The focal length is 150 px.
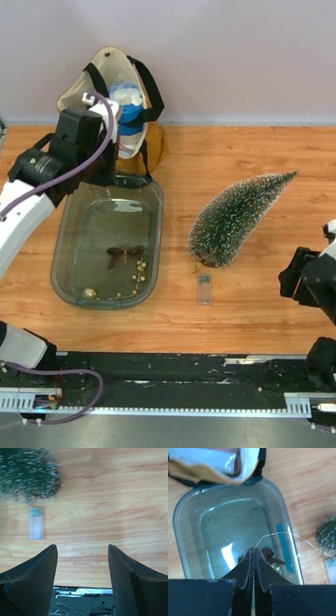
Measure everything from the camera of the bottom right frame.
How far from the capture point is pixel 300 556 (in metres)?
0.422

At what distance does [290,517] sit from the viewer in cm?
42.2

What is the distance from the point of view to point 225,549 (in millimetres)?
415

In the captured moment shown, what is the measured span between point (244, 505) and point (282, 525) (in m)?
0.127

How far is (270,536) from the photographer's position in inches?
16.49

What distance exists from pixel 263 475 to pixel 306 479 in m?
0.122

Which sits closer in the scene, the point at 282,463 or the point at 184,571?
the point at 184,571

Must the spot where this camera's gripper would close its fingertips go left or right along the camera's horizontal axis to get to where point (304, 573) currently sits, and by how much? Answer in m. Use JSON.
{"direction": "right", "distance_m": 0.146}

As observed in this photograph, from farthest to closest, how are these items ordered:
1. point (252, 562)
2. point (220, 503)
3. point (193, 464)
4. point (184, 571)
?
point (220, 503) > point (184, 571) > point (193, 464) > point (252, 562)

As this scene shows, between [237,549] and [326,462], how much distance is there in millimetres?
352

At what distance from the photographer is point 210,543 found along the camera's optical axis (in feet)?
1.357

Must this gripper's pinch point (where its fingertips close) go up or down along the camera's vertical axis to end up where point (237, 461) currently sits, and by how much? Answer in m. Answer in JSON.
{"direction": "up", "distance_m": 0.155}

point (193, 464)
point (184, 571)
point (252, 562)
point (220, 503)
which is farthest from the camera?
point (220, 503)

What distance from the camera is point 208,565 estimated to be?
16.26 inches

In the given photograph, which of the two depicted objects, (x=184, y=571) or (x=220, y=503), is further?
(x=220, y=503)

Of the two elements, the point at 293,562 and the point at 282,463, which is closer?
the point at 293,562

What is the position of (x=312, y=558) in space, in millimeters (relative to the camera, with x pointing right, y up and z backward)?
(171, -75, -423)

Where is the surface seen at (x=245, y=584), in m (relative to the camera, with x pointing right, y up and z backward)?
(-0.003, -0.024, -0.068)

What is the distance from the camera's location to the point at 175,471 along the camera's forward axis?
0.193 metres

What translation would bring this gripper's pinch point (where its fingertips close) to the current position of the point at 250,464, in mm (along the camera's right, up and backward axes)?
(-4, 113, -64)

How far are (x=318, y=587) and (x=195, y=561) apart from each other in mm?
420

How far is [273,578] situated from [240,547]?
1.123ft

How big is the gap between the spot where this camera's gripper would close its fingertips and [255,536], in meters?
0.268

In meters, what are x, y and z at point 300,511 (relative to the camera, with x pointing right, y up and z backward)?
(0.135, 0.057, -0.423)

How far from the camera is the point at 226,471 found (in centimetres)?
30.0

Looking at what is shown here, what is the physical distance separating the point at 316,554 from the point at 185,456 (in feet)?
1.305

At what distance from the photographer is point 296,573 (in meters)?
0.338
